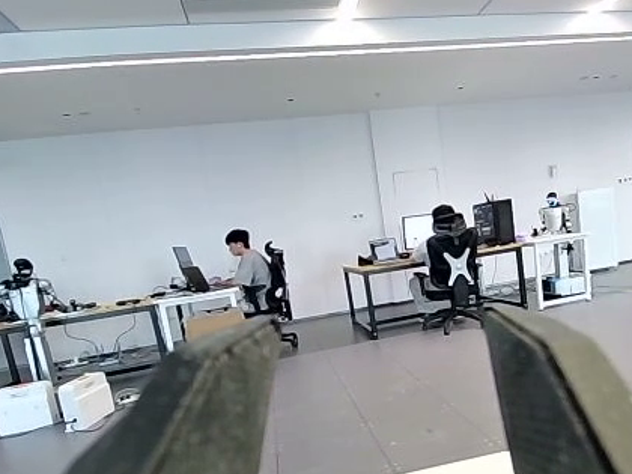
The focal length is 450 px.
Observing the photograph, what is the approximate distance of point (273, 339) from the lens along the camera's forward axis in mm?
94

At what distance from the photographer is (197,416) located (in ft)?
0.22

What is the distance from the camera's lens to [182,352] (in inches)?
2.94

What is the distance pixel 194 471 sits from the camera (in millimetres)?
64

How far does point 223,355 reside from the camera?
75mm

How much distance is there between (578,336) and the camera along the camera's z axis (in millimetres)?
67

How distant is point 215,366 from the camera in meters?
0.07
